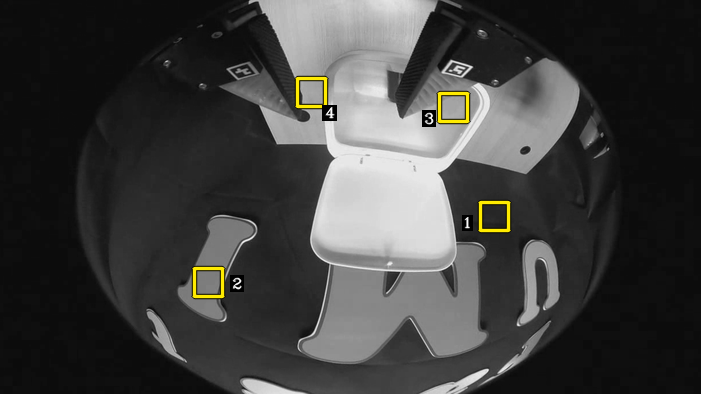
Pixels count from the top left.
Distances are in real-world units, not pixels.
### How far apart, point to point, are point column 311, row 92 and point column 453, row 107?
Around 36.9 cm

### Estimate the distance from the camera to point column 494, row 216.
Around 35.2 cm

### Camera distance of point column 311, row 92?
Around 42.0 cm

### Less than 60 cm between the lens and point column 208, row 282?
Yep

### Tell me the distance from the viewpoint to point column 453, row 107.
Around 22.2 cm

